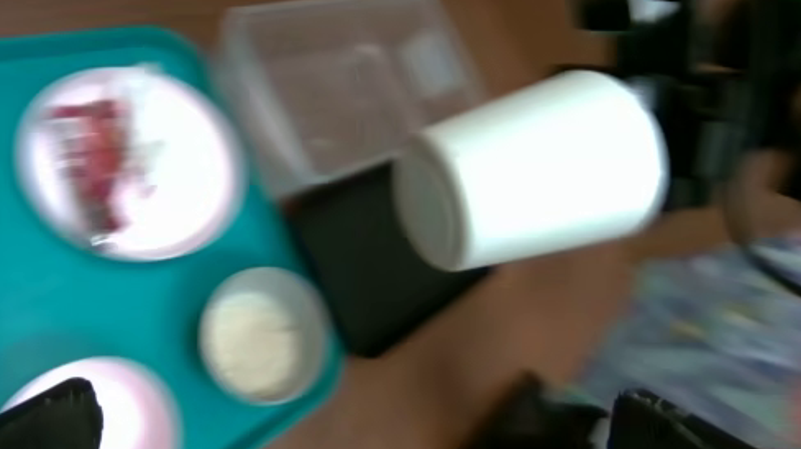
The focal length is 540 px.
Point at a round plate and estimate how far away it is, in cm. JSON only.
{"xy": [169, 199], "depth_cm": 49.6}
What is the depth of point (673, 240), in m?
0.936
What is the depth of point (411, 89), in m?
0.745
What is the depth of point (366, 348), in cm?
57.9
